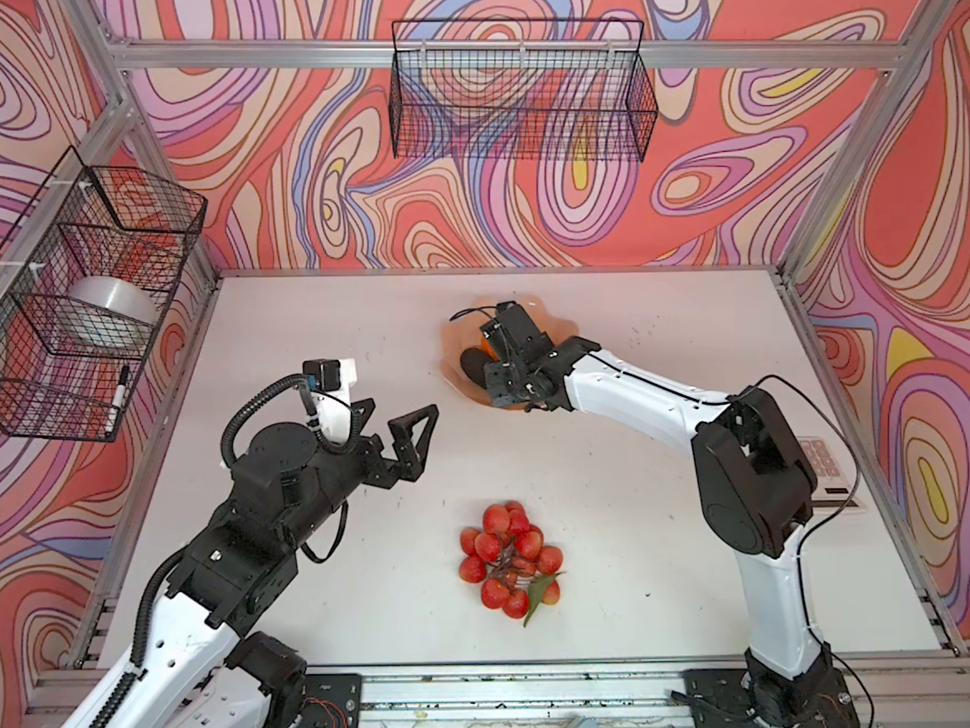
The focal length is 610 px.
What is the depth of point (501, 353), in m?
0.783
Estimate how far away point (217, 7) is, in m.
0.890
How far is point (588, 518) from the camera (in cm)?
91.0
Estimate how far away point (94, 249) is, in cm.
78.1
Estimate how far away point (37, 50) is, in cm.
79.2
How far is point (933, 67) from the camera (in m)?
0.905
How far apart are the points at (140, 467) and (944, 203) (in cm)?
130.3
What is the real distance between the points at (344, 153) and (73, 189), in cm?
42.7
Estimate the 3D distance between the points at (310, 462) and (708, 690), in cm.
59.1
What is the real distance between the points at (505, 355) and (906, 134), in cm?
75.3
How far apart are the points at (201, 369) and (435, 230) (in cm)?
50.7
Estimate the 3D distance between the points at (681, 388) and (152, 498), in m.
0.795
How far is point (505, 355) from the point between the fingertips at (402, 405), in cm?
15.1
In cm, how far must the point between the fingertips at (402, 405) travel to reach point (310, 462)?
19.9
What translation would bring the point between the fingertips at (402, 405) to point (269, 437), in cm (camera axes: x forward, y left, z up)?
-18.1, 9.6, -0.6
